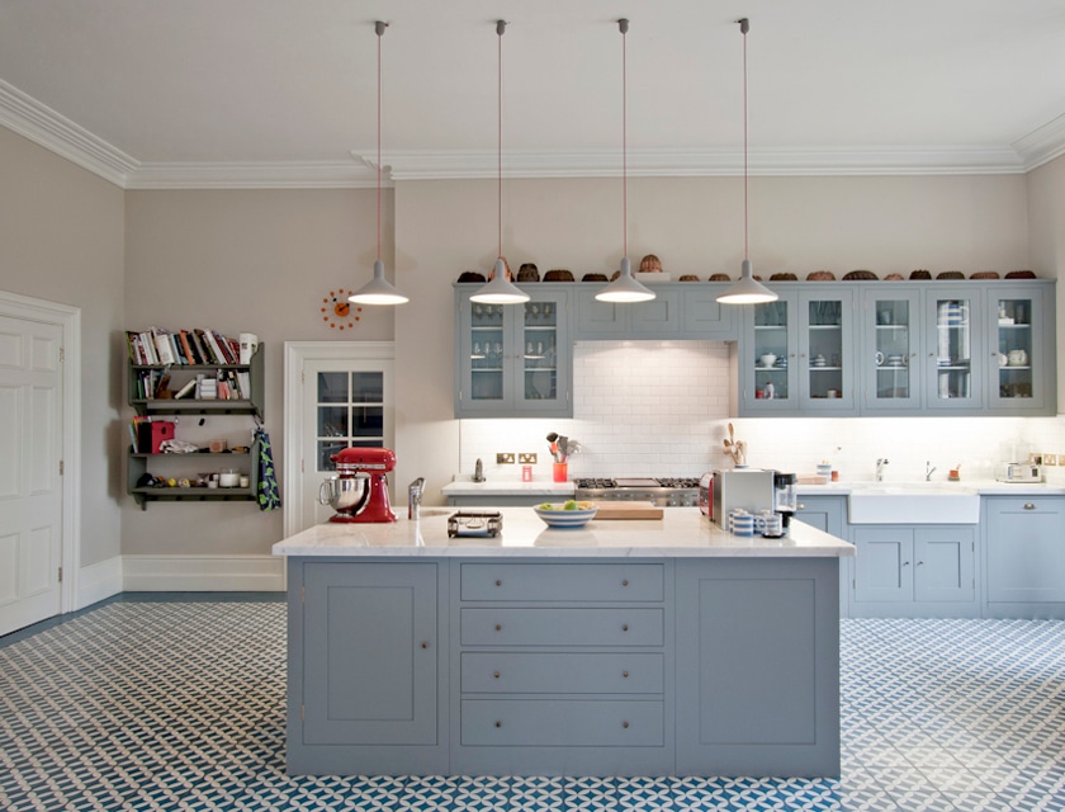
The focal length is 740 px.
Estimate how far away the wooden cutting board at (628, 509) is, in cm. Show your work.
Edge pixels: (596, 511), (663, 511)
True size ≈ 32.6 cm
Size in pixels = 663 - 596 = 67 px
Distance from the camera = focal length · true size / size in pixels = 740 · 32.6 / 67 = 360.1 cm
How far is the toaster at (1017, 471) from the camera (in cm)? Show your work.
Edge pixels: (999, 474), (1042, 474)
True size ≈ 32.8 cm
Size in pixels = 1042 - 999 = 43 px
Distance from the camera = focal length · true size / size in pixels = 740 · 32.8 / 43 = 564.5 cm
